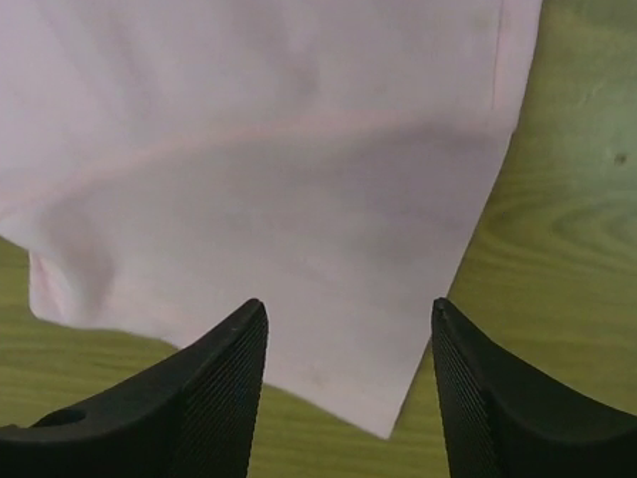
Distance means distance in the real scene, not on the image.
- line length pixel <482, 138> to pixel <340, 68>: 47 mm
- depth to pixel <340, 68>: 165 mm
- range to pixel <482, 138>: 162 mm
